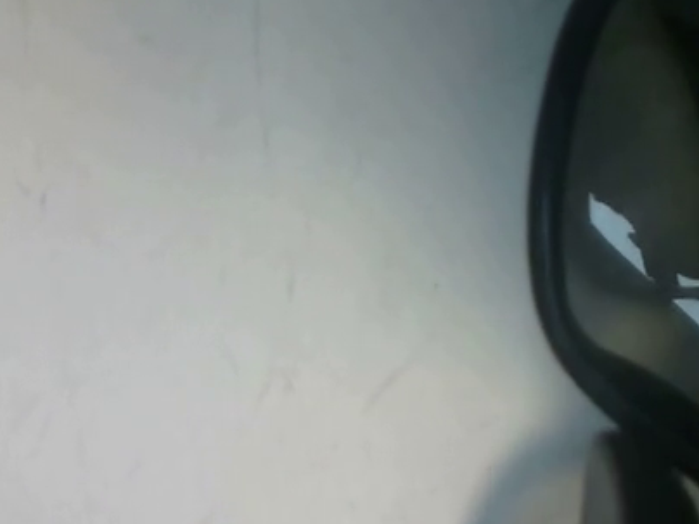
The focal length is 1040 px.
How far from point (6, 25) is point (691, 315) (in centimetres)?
8.7

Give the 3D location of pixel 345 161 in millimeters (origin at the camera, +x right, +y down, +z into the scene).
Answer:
(-1, -12, 125)

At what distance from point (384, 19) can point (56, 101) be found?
1.53 inches

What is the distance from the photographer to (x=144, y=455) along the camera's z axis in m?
0.14

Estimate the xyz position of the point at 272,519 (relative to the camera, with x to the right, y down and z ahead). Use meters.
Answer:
(-0.011, 0.036, 0.144)

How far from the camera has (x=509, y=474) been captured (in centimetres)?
14.3

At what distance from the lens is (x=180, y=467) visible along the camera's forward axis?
140mm

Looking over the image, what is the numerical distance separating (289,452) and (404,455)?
0.051 feet

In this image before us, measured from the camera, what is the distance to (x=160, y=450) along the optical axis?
0.456 ft

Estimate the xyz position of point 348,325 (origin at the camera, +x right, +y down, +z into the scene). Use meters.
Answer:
(0.000, 0.008, 0.133)

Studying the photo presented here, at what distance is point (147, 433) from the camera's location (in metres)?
0.14

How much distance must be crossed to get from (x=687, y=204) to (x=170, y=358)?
6.7cm

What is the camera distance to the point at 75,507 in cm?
14.2

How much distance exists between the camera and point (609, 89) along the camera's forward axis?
4.82 inches

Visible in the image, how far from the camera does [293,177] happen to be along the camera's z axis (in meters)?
0.13

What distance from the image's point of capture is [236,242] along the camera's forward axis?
0.422ft

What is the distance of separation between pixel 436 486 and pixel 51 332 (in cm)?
5.6

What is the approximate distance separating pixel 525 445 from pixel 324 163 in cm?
4.8
